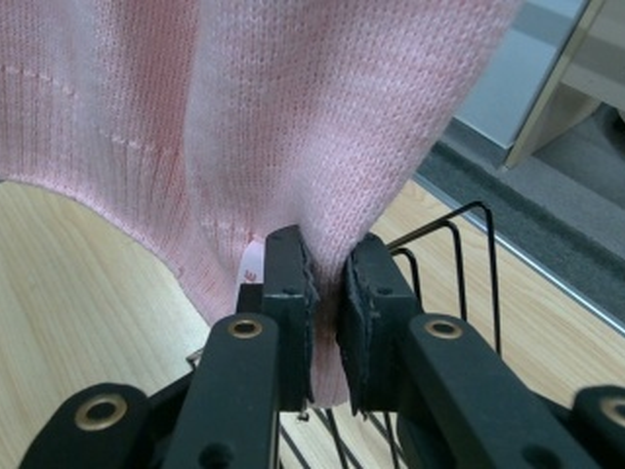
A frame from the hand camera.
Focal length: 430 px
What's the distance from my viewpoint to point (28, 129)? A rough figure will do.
15 centimetres
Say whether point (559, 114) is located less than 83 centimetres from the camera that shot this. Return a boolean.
False
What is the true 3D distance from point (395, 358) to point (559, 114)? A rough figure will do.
161 centimetres
